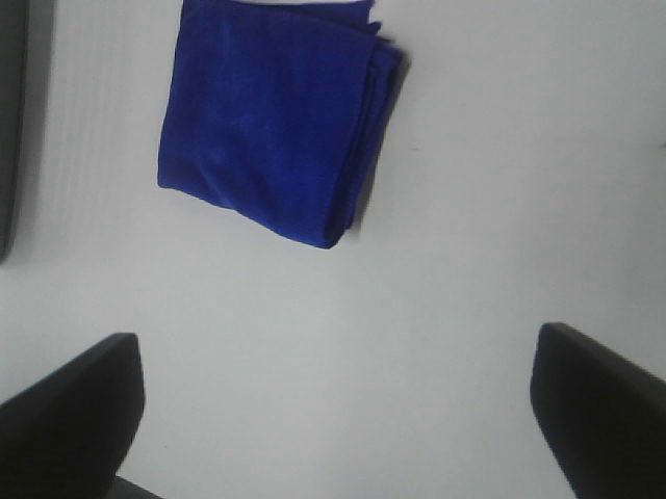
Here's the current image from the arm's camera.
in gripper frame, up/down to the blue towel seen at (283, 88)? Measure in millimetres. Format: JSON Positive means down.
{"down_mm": -35}
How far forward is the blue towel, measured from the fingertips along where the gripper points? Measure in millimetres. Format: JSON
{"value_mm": 280}
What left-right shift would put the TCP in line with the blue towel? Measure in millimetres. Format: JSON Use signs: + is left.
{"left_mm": 29}
